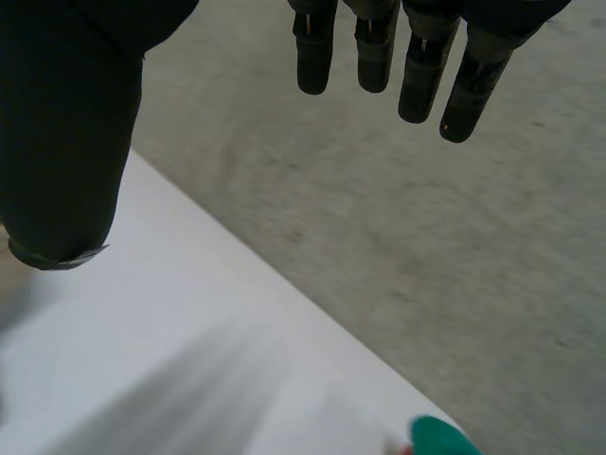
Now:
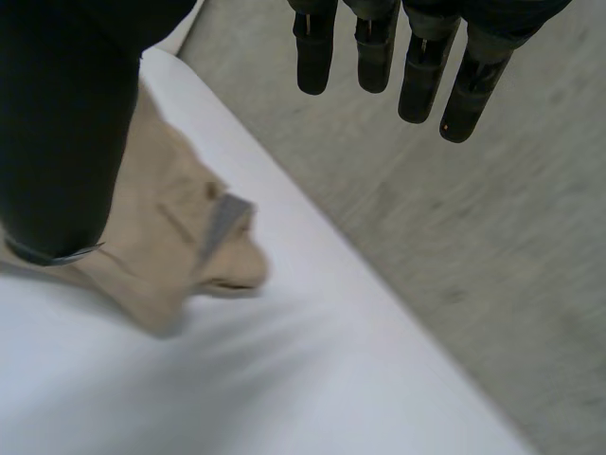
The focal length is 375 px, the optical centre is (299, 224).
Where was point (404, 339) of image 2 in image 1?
[256, 277]
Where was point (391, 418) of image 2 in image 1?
[241, 329]
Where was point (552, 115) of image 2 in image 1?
[347, 79]
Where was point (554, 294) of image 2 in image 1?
[365, 220]
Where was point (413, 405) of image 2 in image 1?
[262, 320]
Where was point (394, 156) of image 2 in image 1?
[231, 123]
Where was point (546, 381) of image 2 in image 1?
[368, 289]
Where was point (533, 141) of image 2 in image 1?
[336, 101]
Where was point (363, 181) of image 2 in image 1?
[207, 148]
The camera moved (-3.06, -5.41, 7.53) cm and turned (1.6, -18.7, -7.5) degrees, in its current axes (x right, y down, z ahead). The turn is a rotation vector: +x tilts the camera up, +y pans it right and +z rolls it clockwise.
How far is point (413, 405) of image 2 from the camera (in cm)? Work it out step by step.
Match in image 1: (262, 320)
Lens distortion: small
With the camera's turn undone = (262, 320) rotated by (-1.6, 18.7, 7.5) degrees = (372, 335)
Parallax in y = 335 - 405 = -70 px
Pixels from centre = 335 - 224 = 111 px
Depth = (focal length * move down - pixels from centre * move ahead) / parallax = (375 * (-5.41) - 111 * 7.53) / (-70) = (-2028.75 - 835.83) / (-70) = -2864.58 / (-70) = 40.9 cm
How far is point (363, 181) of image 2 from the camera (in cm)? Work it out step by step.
Match in image 1: (207, 148)
Lens distortion: small
With the camera's turn undone = (207, 148) rotated by (-1.6, 18.7, 7.5) degrees = (341, 157)
Parallax in y = 157 - 181 = -24 px
Pixels from centre = 157 - 224 = -67 px
Depth = (focal length * move down - pixels from centre * move ahead) / parallax = (375 * (-5.41) - (-67) * 7.53) / (-24) = (-2028.75 - (-504.51)) / (-24) = -1524.24 / (-24) = 63.5 cm
